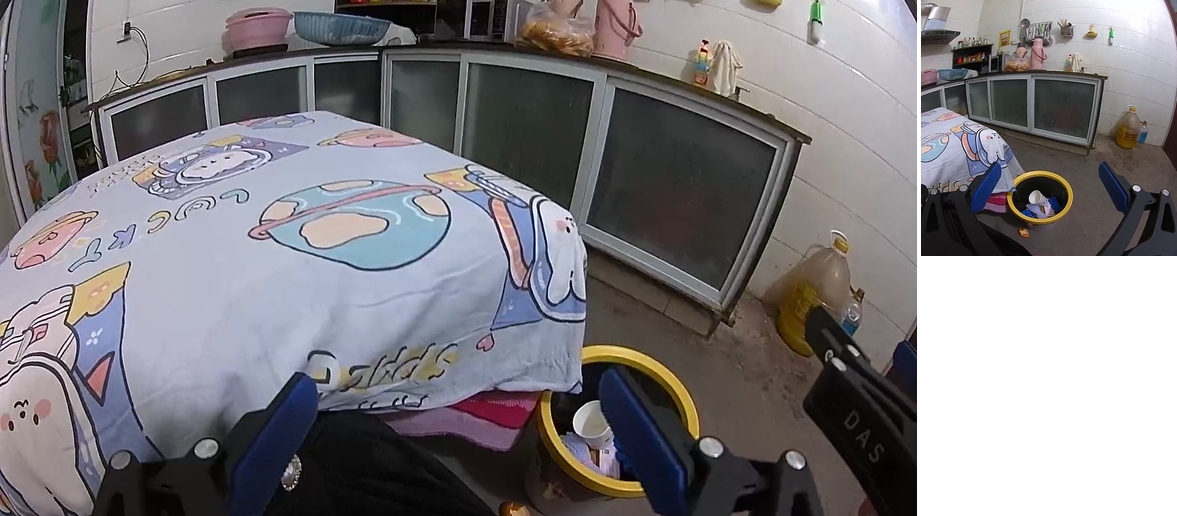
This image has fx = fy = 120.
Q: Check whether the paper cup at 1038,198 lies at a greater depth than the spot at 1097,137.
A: No.
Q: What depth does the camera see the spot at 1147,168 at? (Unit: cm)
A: 88.2 centimetres.
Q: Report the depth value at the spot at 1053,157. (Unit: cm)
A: 110.4 centimetres.
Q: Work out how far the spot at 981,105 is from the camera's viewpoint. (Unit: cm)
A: 142.7 centimetres.
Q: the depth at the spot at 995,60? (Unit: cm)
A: 134.2 centimetres.
